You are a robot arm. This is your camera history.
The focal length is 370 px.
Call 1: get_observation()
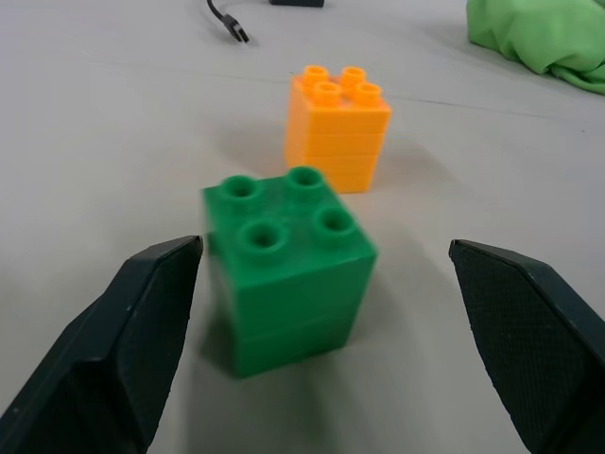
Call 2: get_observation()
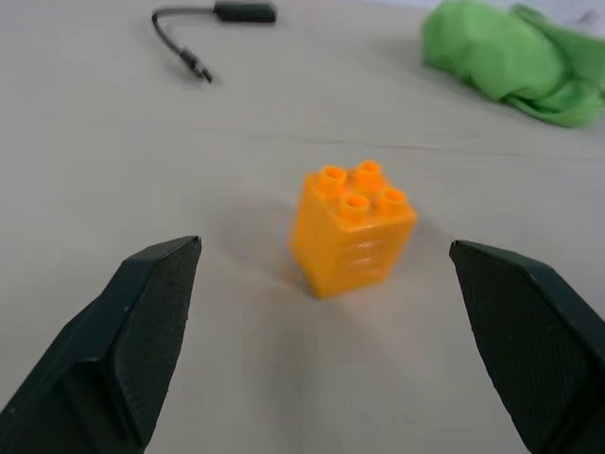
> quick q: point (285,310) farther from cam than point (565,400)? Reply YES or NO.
YES
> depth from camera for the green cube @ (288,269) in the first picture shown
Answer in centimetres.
Somewhere near 8.0 cm.
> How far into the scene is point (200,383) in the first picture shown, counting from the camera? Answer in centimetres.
The camera is 9.7 cm from point (200,383) in the first picture shown.
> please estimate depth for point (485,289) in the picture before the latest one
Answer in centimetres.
Close to 8.5 cm.
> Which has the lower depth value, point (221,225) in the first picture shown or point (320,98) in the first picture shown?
Point (221,225) in the first picture shown.
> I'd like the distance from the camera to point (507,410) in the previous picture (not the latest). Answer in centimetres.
I'd say 7.4 cm.
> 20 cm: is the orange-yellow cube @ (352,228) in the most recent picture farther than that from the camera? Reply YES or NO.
NO
